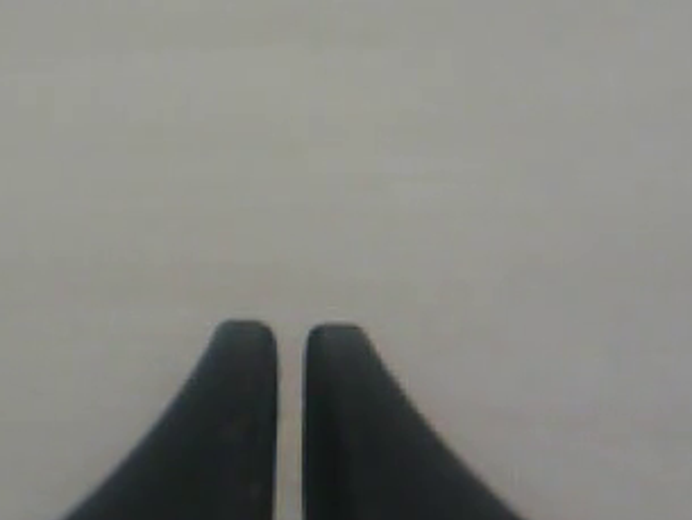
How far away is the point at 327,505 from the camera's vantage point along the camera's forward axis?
0.089m

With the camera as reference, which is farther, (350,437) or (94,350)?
(94,350)

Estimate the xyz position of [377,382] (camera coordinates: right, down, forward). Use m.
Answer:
(0.003, 0.011, 0.102)

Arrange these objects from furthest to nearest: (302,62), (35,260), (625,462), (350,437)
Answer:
(302,62), (35,260), (625,462), (350,437)

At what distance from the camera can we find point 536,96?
530 millimetres

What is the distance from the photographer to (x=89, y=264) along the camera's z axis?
450 mm

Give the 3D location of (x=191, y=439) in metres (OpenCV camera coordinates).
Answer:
(-0.012, 0.014, 0.091)

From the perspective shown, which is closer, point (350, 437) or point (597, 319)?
point (350, 437)

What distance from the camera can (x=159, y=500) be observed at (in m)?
0.081

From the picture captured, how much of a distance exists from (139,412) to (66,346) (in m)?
0.047

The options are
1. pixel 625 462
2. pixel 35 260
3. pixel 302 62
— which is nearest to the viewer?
pixel 625 462

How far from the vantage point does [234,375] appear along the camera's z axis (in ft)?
0.341

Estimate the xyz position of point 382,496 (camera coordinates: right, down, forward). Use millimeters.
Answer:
(3, 17, 83)

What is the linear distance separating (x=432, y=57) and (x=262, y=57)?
90mm

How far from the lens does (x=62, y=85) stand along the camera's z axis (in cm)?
57.4

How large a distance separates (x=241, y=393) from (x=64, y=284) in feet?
1.169

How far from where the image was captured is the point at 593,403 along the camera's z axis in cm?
37.5

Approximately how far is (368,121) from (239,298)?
135 mm

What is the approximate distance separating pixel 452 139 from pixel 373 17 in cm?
13.6

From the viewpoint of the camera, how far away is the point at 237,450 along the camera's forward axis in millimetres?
89

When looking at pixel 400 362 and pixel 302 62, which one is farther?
pixel 302 62

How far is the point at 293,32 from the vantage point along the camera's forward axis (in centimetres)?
60.3

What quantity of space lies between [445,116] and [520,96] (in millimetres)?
39
